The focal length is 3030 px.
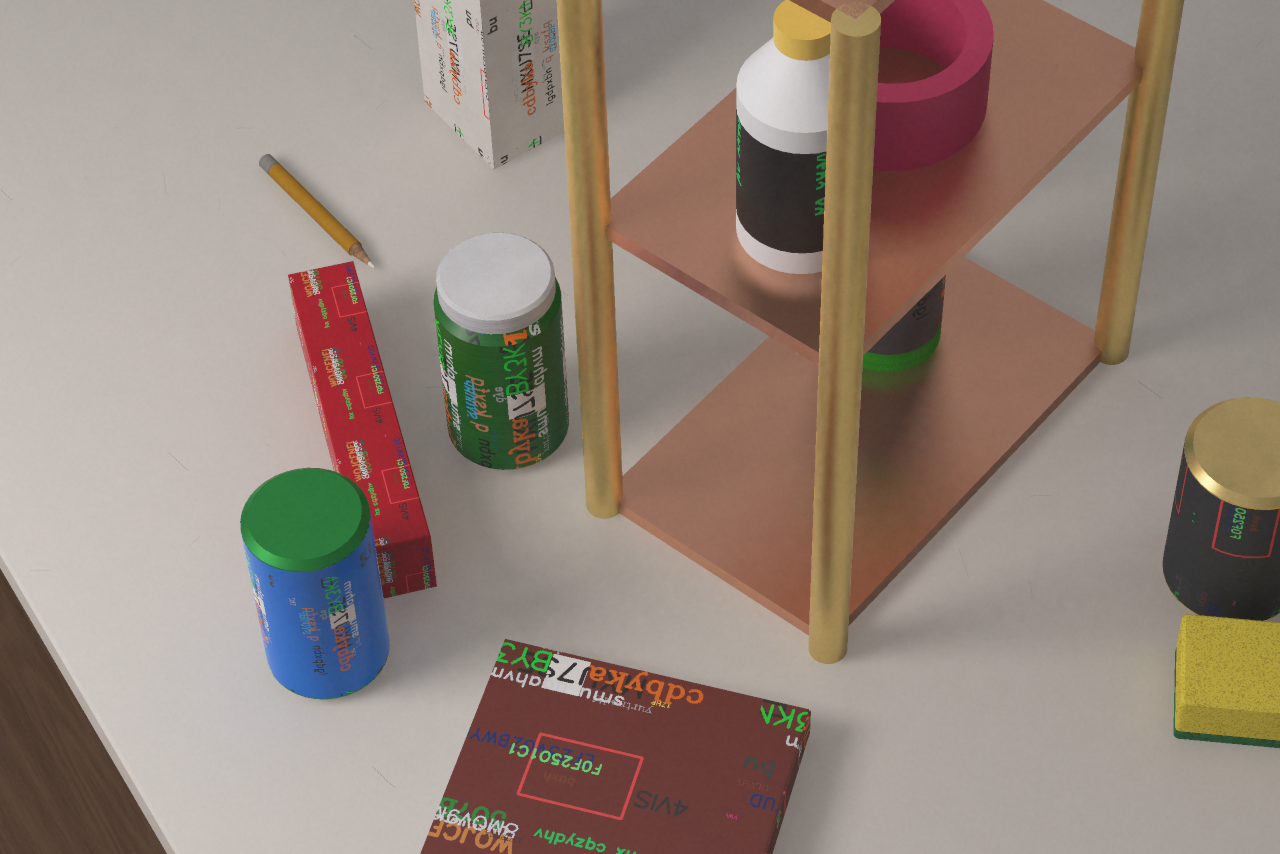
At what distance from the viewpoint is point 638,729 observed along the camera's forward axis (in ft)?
5.138

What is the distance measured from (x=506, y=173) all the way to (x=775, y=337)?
42.8cm

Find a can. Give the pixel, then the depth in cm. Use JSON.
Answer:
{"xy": [316, 582], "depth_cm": 152.4}

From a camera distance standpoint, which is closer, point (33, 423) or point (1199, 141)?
point (33, 423)

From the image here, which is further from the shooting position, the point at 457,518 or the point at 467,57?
the point at 467,57

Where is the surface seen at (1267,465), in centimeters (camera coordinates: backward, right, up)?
(-155.4, 32.2, -2.0)

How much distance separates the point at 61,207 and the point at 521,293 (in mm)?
373

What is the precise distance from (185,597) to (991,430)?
457 mm

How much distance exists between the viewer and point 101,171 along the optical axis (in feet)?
6.100

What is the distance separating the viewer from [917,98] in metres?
1.486

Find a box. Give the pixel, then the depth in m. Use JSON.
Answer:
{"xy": [362, 420], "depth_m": 1.669}

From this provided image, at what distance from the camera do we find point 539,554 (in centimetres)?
166.6

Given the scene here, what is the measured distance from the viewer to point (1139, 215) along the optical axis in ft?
5.403

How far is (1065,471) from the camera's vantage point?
1.695 m

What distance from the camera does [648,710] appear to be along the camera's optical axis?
1.573 m

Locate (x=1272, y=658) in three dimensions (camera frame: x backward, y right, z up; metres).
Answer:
(-1.570, 0.327, -0.120)

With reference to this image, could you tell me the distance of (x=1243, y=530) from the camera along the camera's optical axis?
61.31 inches

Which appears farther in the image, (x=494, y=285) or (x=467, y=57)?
(x=467, y=57)

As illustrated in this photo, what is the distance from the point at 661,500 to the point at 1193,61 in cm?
48.4
